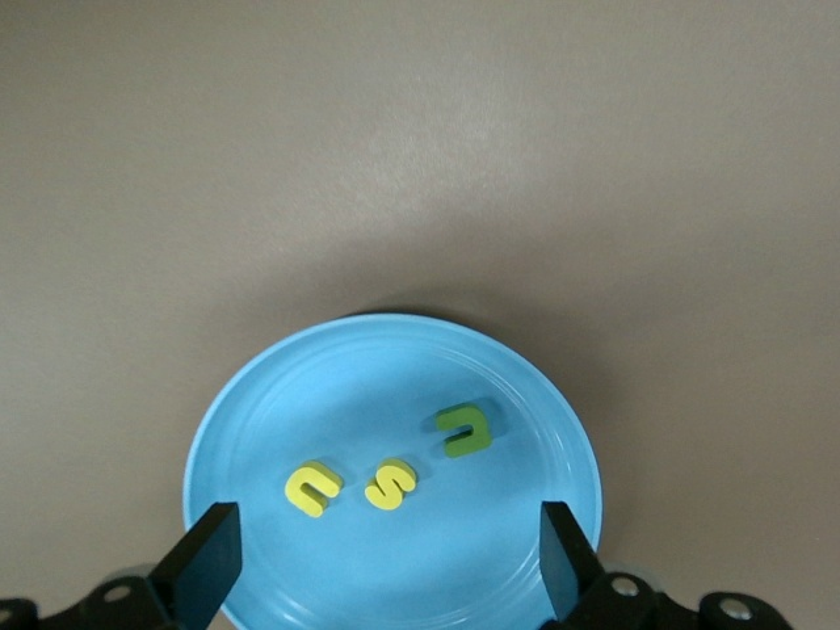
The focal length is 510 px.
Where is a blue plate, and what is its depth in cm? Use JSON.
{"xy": [348, 394], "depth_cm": 24.5}
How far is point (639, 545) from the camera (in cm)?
26.4
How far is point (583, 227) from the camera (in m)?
0.233
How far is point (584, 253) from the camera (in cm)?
23.5
